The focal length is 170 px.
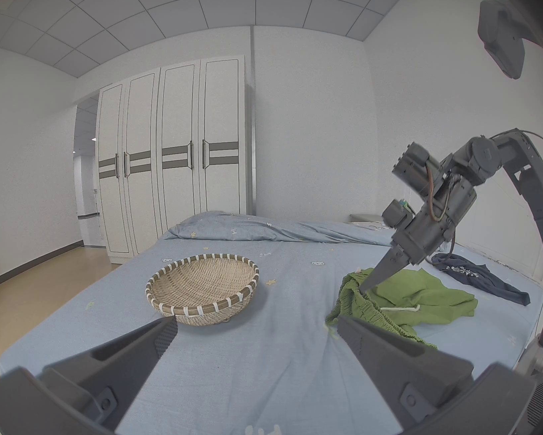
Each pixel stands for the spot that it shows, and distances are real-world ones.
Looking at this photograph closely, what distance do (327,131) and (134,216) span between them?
222.9 cm

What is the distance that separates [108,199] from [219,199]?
1189 mm

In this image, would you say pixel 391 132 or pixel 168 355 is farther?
pixel 391 132

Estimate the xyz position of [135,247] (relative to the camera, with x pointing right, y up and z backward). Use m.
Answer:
(-1.328, -0.276, -1.370)

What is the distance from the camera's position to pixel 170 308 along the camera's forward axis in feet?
0.81

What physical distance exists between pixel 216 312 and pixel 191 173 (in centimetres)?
132.1

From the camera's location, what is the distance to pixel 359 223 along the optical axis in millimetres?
1369

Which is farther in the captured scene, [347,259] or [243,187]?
[243,187]

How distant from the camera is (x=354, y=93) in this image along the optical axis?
179.9 centimetres

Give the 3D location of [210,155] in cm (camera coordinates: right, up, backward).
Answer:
(-48.7, 51.3, -133.0)

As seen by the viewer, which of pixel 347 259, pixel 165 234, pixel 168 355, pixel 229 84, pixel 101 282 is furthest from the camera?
pixel 229 84

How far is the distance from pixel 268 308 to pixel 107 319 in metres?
0.39

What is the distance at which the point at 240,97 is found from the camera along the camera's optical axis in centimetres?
127.3

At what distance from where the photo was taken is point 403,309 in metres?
0.27

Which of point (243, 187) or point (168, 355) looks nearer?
point (168, 355)

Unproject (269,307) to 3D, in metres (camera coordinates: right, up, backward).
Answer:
(-0.001, -0.212, -0.379)

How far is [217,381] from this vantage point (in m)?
0.18

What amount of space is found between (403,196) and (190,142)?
2.05 metres

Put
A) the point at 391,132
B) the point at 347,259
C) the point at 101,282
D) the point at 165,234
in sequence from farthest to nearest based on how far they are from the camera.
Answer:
the point at 391,132
the point at 165,234
the point at 347,259
the point at 101,282

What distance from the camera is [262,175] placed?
1.90m

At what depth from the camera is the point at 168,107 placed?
3.990 feet

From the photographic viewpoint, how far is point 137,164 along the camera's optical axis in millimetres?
1261

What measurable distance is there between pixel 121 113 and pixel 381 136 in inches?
110.98
